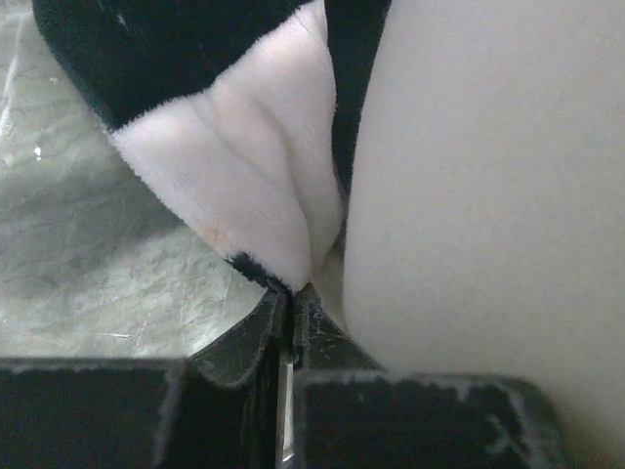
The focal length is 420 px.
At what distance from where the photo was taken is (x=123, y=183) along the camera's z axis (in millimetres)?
156

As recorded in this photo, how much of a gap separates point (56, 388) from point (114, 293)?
147 mm

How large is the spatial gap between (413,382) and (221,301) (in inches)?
7.19

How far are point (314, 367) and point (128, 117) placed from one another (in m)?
0.098

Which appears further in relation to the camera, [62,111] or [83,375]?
[62,111]

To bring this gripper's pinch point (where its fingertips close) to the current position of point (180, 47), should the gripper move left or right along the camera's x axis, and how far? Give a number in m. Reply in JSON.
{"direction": "left", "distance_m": 0.037}

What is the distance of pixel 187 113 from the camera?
133mm

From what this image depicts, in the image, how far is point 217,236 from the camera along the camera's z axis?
0.438 feet

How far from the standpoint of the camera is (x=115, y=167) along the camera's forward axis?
152 mm

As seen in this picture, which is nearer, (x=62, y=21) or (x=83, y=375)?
(x=83, y=375)

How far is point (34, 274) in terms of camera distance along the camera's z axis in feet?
0.474

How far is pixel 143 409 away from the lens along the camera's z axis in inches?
1.25

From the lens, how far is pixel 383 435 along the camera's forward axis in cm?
3.1

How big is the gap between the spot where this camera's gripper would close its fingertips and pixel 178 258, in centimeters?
6.2

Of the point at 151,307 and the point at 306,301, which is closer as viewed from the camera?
the point at 306,301

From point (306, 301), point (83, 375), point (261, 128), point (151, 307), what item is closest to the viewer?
point (83, 375)

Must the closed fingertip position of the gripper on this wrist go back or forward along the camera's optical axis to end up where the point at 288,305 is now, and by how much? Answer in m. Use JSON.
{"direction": "back", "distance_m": 0.030}

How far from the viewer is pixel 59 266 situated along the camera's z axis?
14.9cm

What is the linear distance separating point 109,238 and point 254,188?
6.3cm

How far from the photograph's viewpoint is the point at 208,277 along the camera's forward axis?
0.197 m

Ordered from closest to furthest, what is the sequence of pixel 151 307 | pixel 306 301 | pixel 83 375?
pixel 83 375, pixel 306 301, pixel 151 307

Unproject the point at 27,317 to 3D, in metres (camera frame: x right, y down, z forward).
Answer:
(-0.100, 0.029, 0.147)

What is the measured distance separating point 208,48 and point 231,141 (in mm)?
31

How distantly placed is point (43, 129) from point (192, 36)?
5.6cm

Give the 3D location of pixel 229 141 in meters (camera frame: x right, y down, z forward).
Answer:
(-0.027, -0.031, 0.139)

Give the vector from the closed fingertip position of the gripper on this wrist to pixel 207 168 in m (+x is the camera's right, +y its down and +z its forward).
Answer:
(-0.027, -0.039, -0.016)

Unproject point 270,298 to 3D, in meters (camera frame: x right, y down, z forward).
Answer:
(-0.012, 0.018, 0.121)
